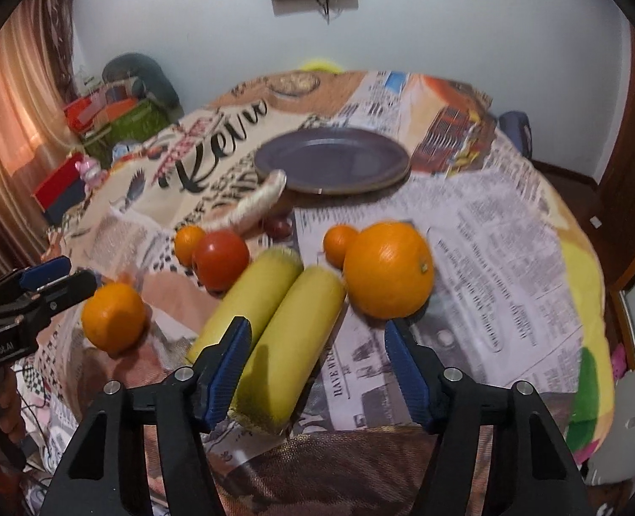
Input: Range to the big orange at pixel 388,271?
Output: 15.3 centimeters
Input: depth of the tiny orange at pixel 339,244
Output: 20.1 centimeters
Input: Identify whichever of pixel 496,102 and pixel 404,102 lies farther from the camera.
Output: pixel 496,102
Input: I need the actual distance from the big orange at pixel 388,271 to pixel 404,102, not the on-screen one.
Output: 43.0 centimeters
